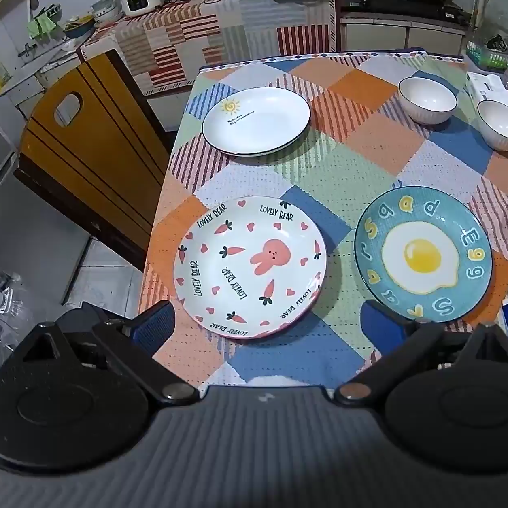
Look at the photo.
(1) The chequered cloth at (360, 148) is how far from the white plate at (250, 263)?
Solution: 10.9 inches
(2) Does the white plate at (250, 263) fit in 20 inches of space side to side? (Y/N)
Solution: Y
(3) What distance is the white bowl at (426, 98) from the camera at?
Solution: 19.8 inches
